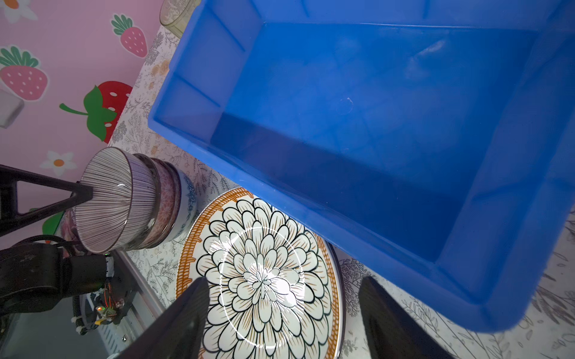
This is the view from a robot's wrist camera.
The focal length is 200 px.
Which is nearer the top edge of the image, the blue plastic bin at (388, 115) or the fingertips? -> The blue plastic bin at (388, 115).
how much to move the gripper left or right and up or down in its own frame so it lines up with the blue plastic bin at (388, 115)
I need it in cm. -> 11.6 cm to the right, 4.3 cm up.
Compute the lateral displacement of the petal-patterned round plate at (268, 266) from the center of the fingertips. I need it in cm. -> 1.6 cm to the left.
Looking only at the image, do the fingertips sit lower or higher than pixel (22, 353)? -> Higher.
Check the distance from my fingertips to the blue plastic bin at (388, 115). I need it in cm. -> 20.2 cm.
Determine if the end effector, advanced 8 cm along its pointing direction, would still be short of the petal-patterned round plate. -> Yes.
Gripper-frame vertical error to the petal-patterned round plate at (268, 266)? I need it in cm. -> 10.7 cm down.
